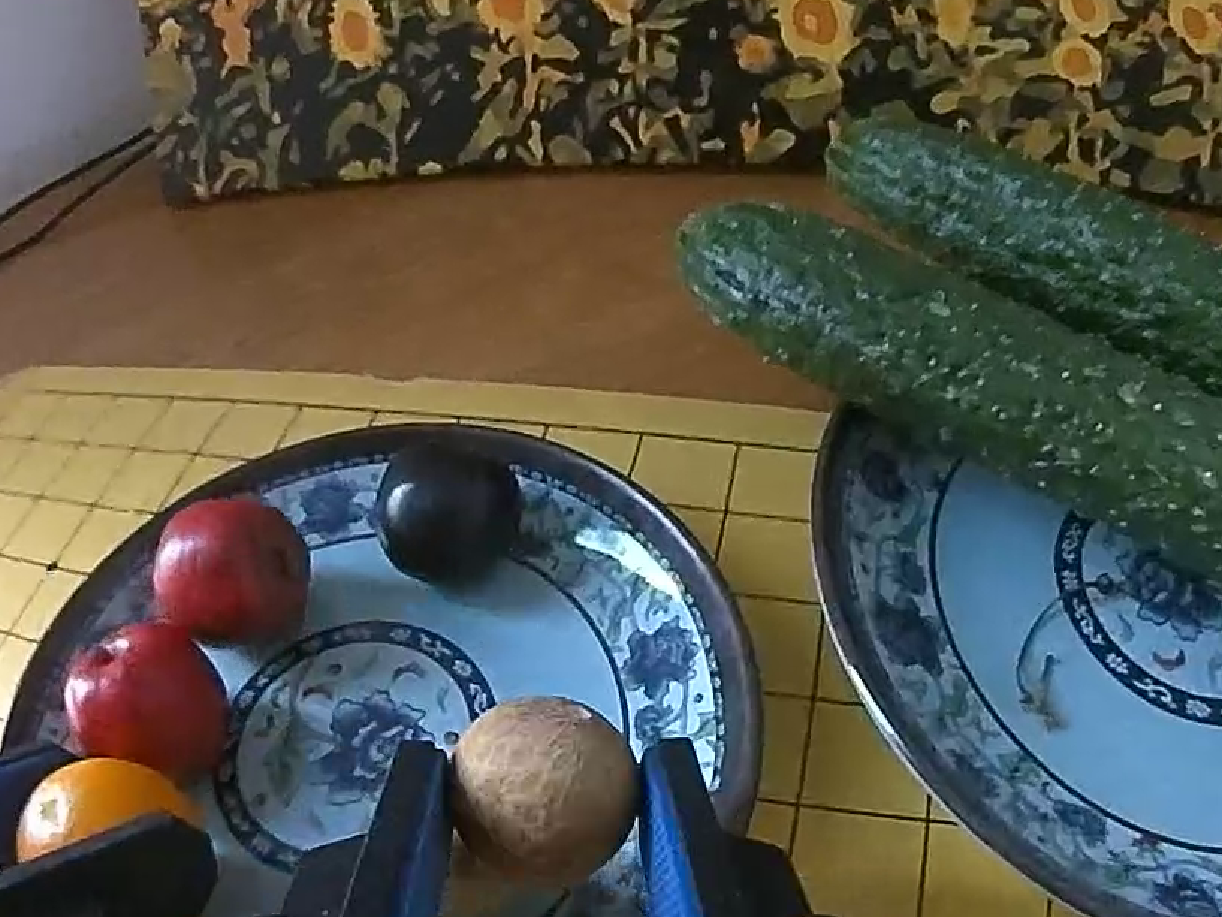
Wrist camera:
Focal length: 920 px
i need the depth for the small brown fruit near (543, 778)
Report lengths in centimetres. 11.0cm.
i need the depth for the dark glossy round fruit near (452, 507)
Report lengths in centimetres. 17.7cm.
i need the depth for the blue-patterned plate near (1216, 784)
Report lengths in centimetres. 13.1cm.
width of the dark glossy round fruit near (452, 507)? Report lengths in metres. 0.028m.
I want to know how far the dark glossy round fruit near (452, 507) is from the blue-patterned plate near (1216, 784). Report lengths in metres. 0.157m.
